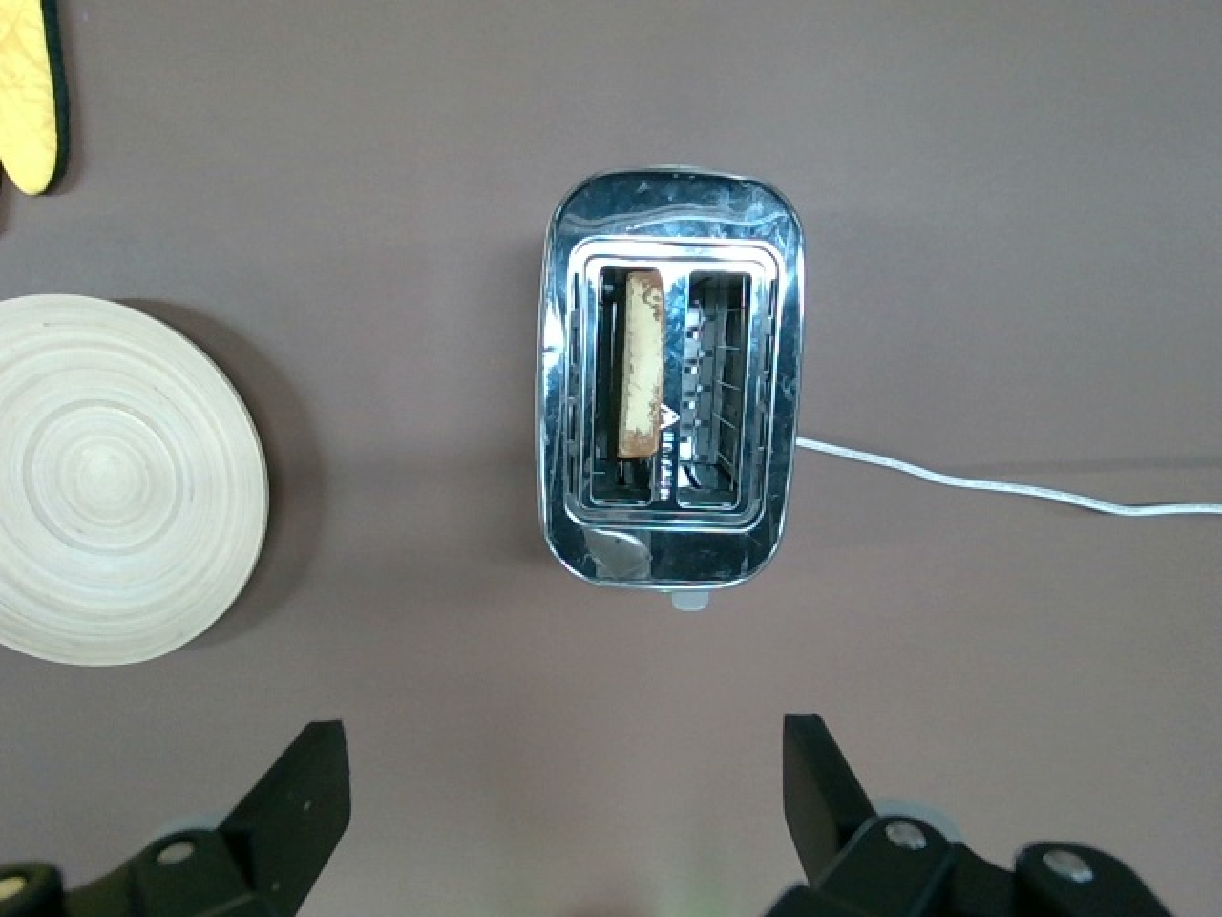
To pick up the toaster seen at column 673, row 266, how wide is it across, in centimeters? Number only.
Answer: 16
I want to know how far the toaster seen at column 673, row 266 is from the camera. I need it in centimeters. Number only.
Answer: 42
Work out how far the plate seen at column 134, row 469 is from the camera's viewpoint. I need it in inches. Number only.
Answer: 24
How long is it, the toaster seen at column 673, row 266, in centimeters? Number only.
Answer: 25
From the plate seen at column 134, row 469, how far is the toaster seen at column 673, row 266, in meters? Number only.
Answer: 0.49
